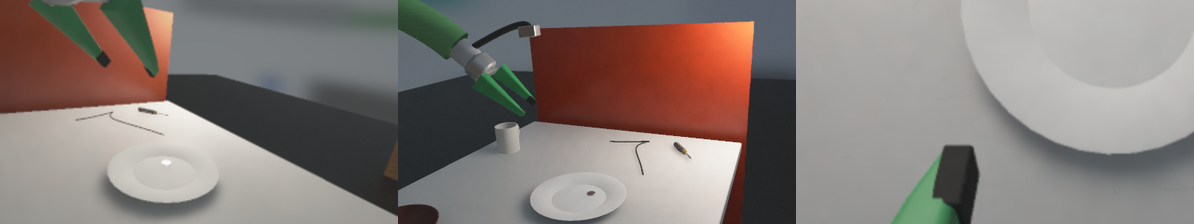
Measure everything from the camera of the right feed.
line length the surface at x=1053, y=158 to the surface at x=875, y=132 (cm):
13.2
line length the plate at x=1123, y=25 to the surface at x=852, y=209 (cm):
23.9
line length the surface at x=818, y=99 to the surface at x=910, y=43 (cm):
7.8
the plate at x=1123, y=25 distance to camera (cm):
35.1
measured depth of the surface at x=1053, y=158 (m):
0.364
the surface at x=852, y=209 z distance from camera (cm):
38.8
